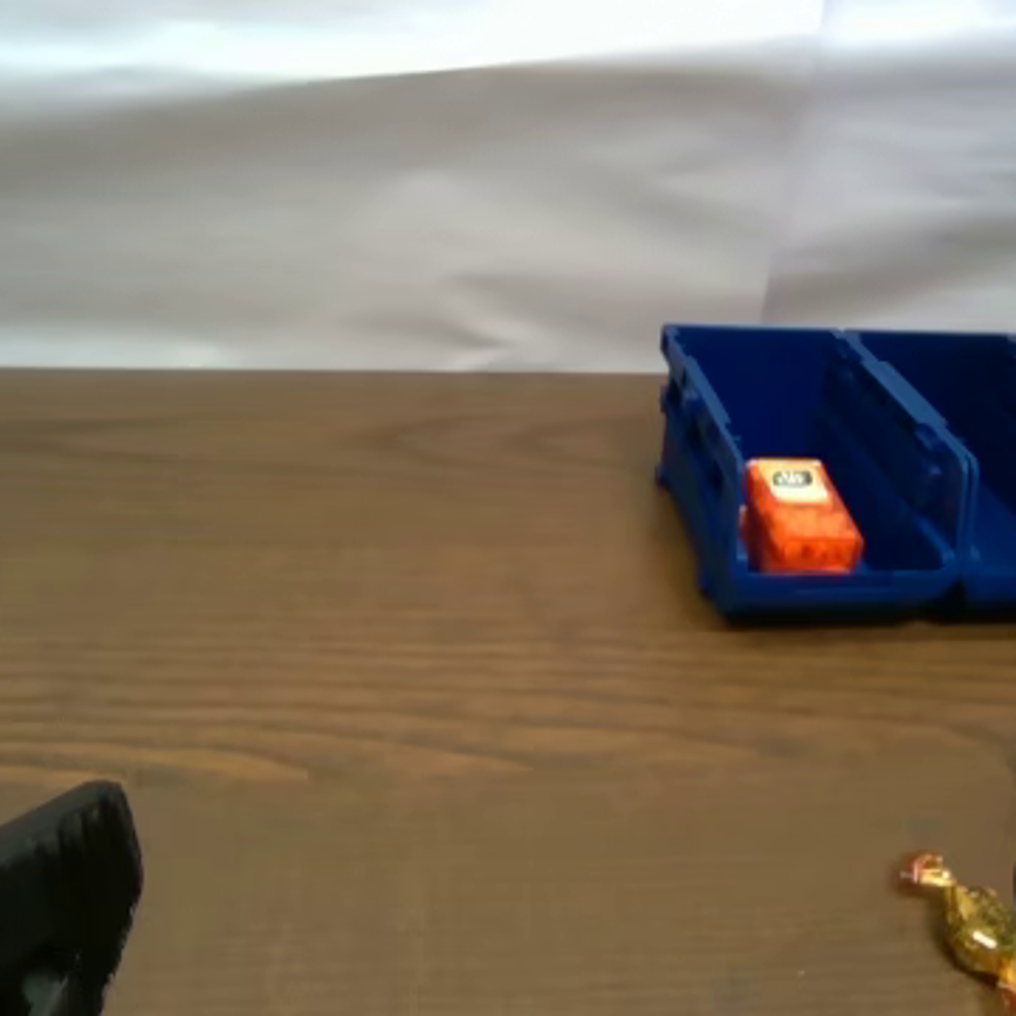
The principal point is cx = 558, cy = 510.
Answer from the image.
so where's the orange candy relative to the camera? x, y, z please, in centimeters, axes x right, y down, z forward. -> [10.5, 0.3, 39.6]
